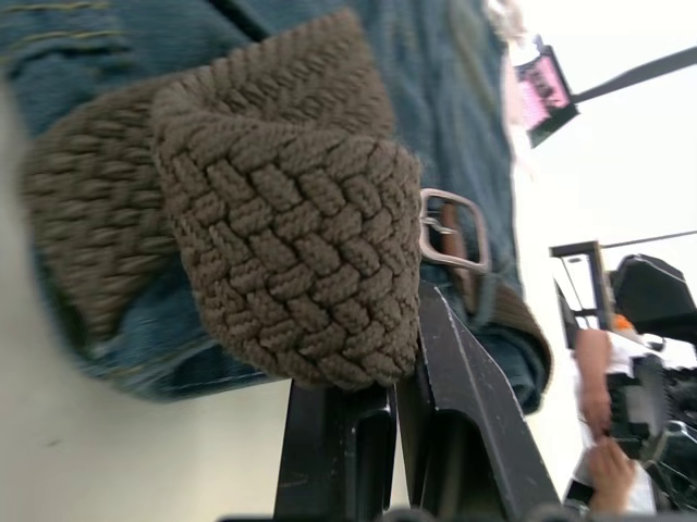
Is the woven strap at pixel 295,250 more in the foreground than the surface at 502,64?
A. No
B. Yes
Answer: B
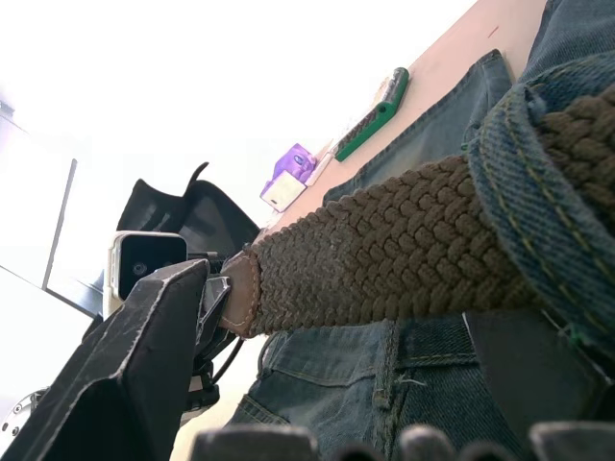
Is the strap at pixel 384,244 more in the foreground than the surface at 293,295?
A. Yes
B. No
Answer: A
